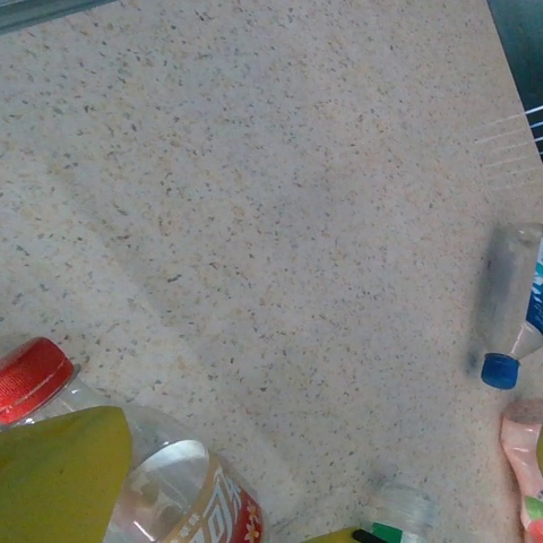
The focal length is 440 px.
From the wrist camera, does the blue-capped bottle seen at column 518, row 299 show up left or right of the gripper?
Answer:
right
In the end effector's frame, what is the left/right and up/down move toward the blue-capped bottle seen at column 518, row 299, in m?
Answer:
0.169 m to the right; 0.131 m down
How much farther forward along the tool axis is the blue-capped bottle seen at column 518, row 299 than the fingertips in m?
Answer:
approx. 0.279 m
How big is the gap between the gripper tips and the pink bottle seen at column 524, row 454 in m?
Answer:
approx. 0.409 m
